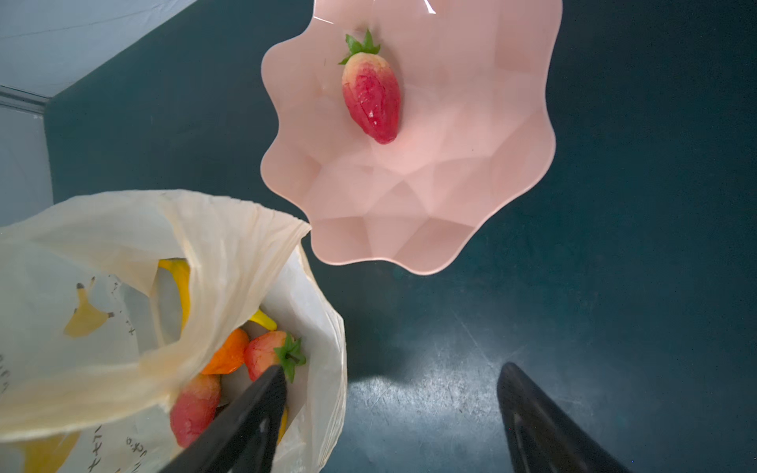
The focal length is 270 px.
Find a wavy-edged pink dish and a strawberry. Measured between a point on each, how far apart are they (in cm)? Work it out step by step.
Wavy-edged pink dish: at (398, 202), depth: about 25.5 cm
Strawberry: at (369, 81), depth: about 22.5 cm
Gap across the image: about 9.7 cm
Depth gap = 25.5 - 22.5 = 3.0 cm
Straight-line distance = sqrt(gap across the image^2 + depth gap^2) = sqrt(9.7^2 + 3.0^2) = 10.2 cm
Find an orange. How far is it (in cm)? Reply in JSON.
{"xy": [227, 360], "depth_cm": 32.1}
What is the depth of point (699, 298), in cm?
19.1
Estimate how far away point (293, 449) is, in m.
0.255
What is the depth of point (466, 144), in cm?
23.5
